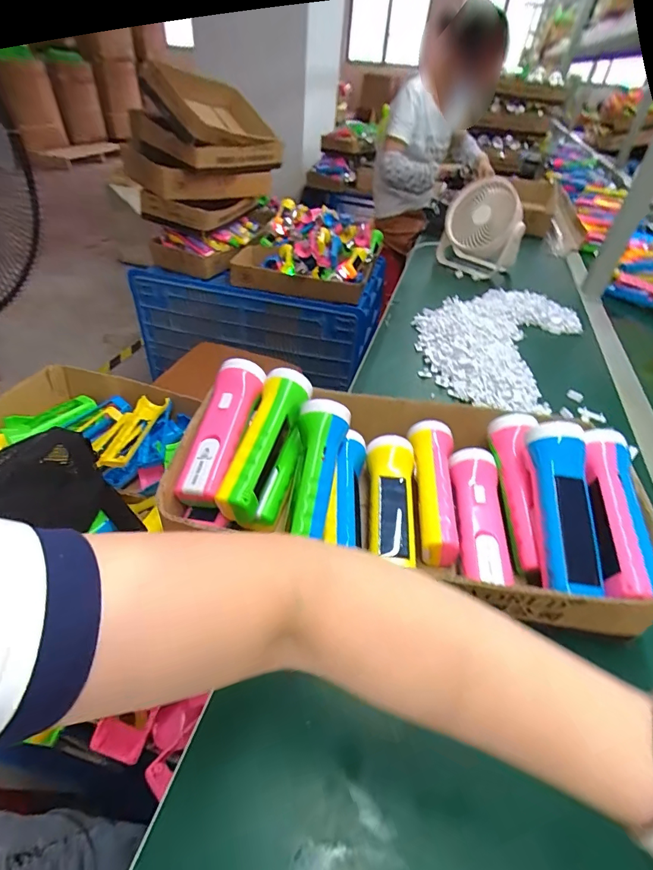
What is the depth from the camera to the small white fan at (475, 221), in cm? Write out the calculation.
Edges: (482, 178), (481, 280)
Actual span parallel to the image plane ≈ 22.7 cm
Span in the image = √((482 − 481)² + (280 − 178)²) = 102 px
Focal length ≈ 420 px
Depth = focal length × actual span / span in the image = 420 × 22.7 / 102 = 93.5 cm
